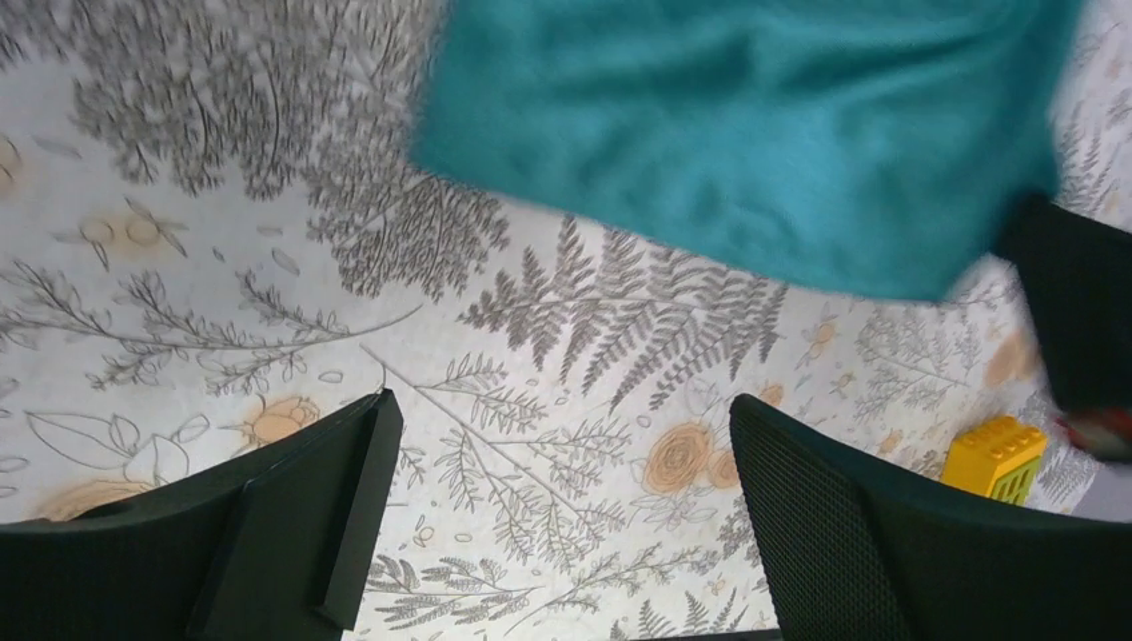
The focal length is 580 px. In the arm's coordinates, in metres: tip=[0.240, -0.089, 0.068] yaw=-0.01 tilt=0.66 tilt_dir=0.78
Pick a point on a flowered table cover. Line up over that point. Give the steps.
Flowered table cover: at (252, 277)
Where the gripper would land: (480, 319)
Offset right in the image ≈ -0.064 m
Offset up in the image ≈ 0.026 m
Image right, in the arm's axes = (cos(yaw), sin(yaw)) = (cos(-0.01), sin(-0.01)) = (1.000, -0.010)
Image up, in the arm's axes = (-sin(yaw), cos(yaw)) = (0.010, 1.000)
Move = offset right × image right + offset up × image up = -0.064 × (1.000, -0.010) + 0.026 × (0.010, 1.000) = (-0.064, 0.027) m
New position = tip + move = (0.240, -0.089) + (-0.064, 0.027) = (0.176, -0.062) m
Distance to move = √((-0.064)² + 0.027²) = 0.069 m
Already lined up (within 0.02 m)? 0.069 ≥ 0.02, so no
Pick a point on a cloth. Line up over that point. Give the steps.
Cloth: at (808, 136)
Where the gripper would land: (480, 319)
Offset right in the image ≈ 0.138 m
Offset up in the image ≈ 0.054 m
Image right, in the arm's axes = (cos(yaw), sin(yaw)) = (cos(-0.01), sin(-0.01)) = (1.000, -0.010)
Image up, in the arm's axes = (-sin(yaw), cos(yaw)) = (0.010, 1.000)
Move = offset right × image right + offset up × image up = 0.138 × (1.000, -0.010) + 0.054 × (0.010, 1.000) = (0.139, 0.053) m
New position = tip + move = (0.240, -0.089) + (0.139, 0.053) = (0.379, -0.036) m
Distance to move = √(0.139² + 0.053²) = 0.149 m
Already lined up (within 0.02 m)? 0.149 ≥ 0.02, so no
